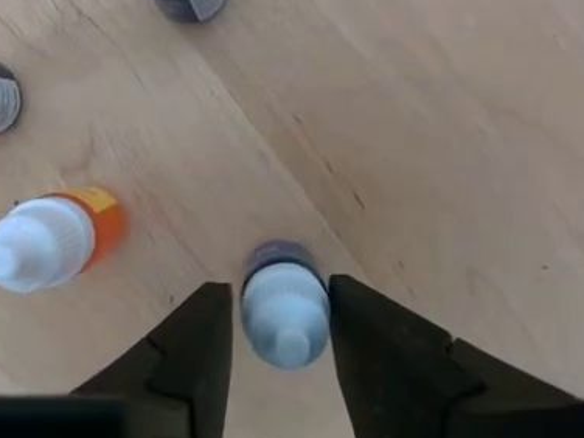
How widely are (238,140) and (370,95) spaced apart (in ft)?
0.109

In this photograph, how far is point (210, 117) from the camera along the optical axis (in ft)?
0.390

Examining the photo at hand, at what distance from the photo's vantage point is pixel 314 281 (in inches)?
3.79

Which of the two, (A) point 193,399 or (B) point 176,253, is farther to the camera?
(B) point 176,253

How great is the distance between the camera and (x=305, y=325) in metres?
0.087

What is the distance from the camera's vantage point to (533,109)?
12.5cm

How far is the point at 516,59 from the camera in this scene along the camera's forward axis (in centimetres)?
12.3

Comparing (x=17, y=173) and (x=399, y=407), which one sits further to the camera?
(x=17, y=173)

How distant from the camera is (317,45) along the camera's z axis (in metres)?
0.120

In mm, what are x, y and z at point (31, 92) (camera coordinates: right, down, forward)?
(-64, -31, 116)

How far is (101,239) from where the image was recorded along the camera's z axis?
0.339ft

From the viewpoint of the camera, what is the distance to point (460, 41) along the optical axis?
12.2 cm

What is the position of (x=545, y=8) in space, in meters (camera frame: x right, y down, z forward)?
(0.058, -0.049, 0.122)

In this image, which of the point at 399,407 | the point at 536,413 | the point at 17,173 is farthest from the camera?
the point at 17,173

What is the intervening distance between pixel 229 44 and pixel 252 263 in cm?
5.3

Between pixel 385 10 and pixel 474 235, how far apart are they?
5.8 centimetres

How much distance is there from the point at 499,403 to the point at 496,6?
0.318 ft

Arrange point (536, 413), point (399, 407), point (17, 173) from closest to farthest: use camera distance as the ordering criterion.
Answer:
point (536, 413), point (399, 407), point (17, 173)

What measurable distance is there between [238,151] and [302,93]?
21 mm

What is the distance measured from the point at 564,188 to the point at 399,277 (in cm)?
4.5

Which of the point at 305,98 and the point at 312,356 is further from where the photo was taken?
the point at 305,98

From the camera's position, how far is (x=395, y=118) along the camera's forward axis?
123 millimetres

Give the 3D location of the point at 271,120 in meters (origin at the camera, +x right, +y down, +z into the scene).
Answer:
(-0.005, -0.024, 0.120)
